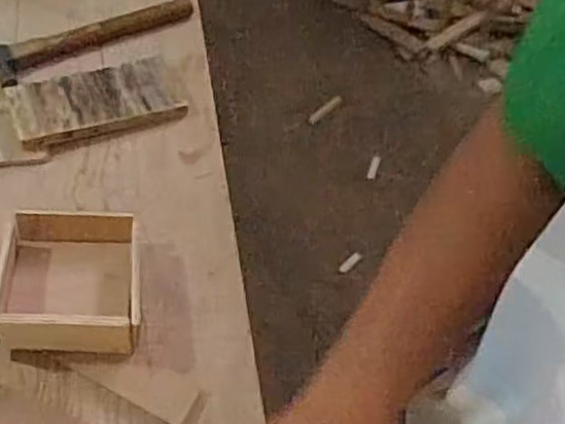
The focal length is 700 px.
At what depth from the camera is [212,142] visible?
871 millimetres

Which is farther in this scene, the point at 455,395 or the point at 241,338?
the point at 241,338

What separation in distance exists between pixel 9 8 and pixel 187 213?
20.77 inches

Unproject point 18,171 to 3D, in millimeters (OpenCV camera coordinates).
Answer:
(-325, -51, 819)

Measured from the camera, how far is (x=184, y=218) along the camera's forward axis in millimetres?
808

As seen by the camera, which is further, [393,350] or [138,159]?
[138,159]

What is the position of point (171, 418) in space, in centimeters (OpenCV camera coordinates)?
(-10.8, 20.0, 66.8)

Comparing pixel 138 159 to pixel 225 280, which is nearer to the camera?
pixel 225 280

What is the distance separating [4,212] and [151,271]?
0.644 ft

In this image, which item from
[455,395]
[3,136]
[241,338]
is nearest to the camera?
[455,395]

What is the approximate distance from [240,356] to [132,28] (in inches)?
20.43

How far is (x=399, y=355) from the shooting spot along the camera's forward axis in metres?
0.43

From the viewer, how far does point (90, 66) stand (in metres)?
0.92

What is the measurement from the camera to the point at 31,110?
0.85 m

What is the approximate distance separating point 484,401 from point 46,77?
2.306ft

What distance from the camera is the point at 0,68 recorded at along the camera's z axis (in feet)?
3.01

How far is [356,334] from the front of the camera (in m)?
0.44

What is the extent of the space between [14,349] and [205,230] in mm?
252

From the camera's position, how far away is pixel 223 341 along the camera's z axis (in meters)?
0.73

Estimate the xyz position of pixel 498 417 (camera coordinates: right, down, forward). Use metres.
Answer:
(0.102, 0.100, 0.370)

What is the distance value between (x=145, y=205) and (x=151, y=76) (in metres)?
0.20

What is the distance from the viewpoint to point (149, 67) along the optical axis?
929mm

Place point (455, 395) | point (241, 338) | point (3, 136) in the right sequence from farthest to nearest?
point (3, 136)
point (241, 338)
point (455, 395)
